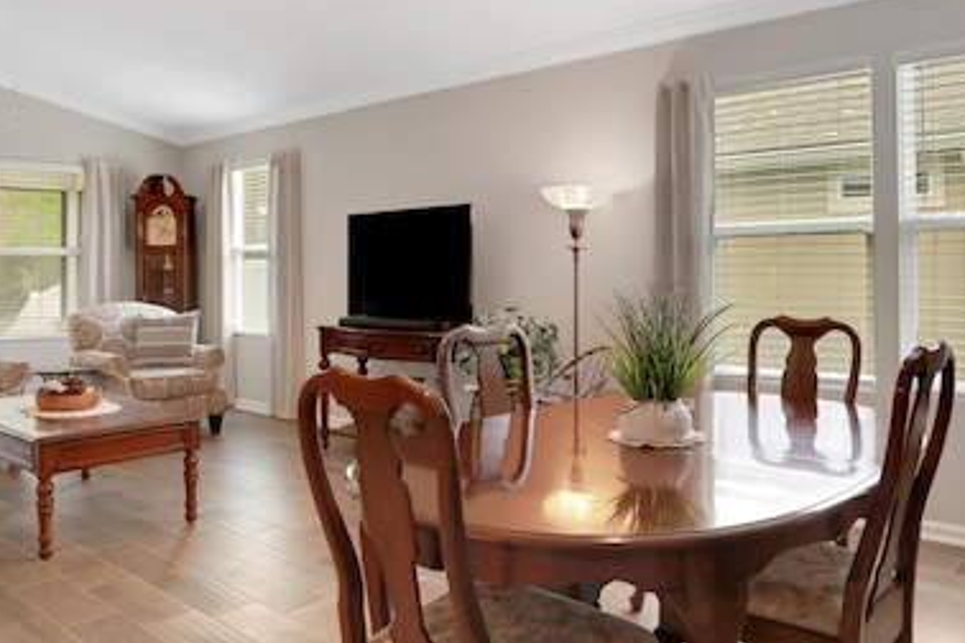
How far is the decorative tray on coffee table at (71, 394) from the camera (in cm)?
385.5
